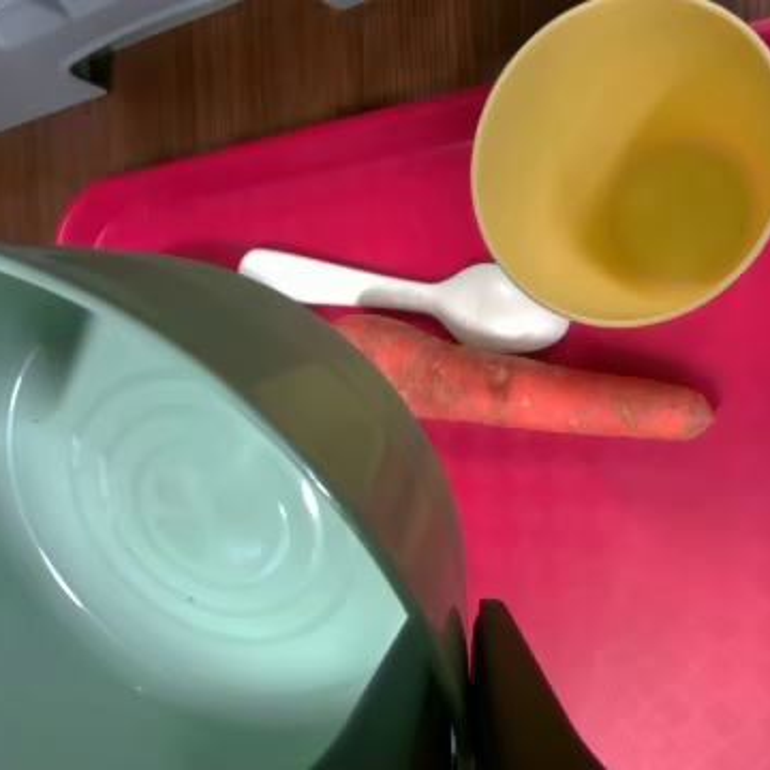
Estimate how far the red tray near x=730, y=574 sits to the left or right of the gripper tips. Report lengths in centimeters. Roughly is fine. Format: JSON Positive means right.
Answer: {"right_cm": 9}
How far do the arm's fingertips sit from the carrot? Report lengths in centimeters. Roughly is fine. Format: JSON
Answer: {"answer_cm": 15}
The red tray — depth? Report lengths in centimeters. Roughly is fine. Format: JSON
Answer: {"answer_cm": 24}
